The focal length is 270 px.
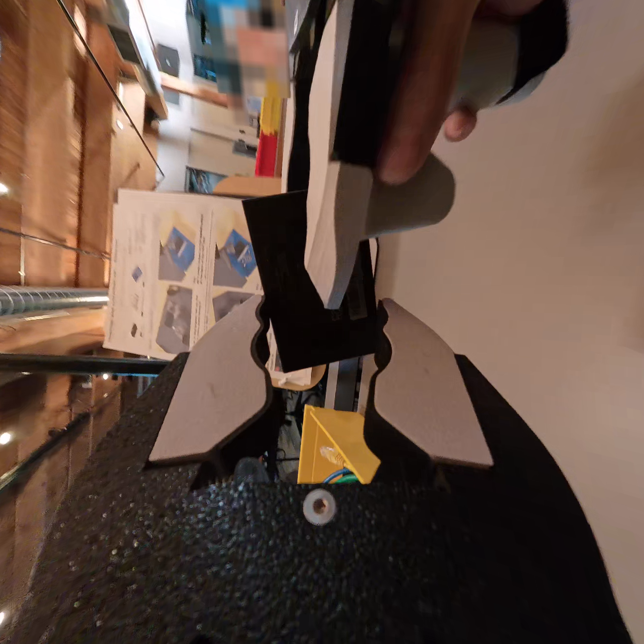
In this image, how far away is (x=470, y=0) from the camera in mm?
80

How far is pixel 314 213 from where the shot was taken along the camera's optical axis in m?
0.100

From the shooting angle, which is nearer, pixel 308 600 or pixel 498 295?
pixel 308 600

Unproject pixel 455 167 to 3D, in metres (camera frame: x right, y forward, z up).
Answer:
(0.161, 0.325, 0.186)

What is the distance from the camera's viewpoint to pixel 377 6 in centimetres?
6.8

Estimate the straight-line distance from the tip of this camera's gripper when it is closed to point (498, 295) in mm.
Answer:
204

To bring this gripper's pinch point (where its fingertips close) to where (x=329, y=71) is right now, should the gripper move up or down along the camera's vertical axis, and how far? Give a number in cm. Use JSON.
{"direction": "up", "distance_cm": 6.5}

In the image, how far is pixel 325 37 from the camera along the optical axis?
0.086 meters

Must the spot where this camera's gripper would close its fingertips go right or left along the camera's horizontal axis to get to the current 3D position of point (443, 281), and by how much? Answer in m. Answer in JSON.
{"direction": "right", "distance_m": 0.148}

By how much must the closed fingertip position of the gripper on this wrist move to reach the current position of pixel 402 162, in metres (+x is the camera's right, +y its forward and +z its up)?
(0.028, -0.051, 0.044)

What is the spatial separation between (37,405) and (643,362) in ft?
17.690

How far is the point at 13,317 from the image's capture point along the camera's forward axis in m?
2.613

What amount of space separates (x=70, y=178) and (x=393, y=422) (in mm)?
5862

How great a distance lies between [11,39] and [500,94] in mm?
5325

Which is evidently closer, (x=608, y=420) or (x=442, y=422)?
(x=442, y=422)

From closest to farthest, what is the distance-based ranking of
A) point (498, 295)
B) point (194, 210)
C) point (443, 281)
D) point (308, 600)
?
point (308, 600), point (498, 295), point (443, 281), point (194, 210)

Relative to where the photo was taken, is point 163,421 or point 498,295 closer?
point 163,421

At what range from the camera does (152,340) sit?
1.671 ft

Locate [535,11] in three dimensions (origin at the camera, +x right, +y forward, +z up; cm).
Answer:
(8.1, 10.3, 11.8)

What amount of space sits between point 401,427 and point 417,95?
10.1cm

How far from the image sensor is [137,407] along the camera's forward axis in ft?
0.236

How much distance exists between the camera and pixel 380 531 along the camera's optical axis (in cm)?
4.6

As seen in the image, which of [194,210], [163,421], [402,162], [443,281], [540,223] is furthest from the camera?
[194,210]

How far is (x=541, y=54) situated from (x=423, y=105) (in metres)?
0.074

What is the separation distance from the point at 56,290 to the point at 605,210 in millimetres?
4024

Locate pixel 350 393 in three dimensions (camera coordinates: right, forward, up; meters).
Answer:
(0.057, 0.549, -0.145)

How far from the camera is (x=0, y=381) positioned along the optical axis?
84.28 inches
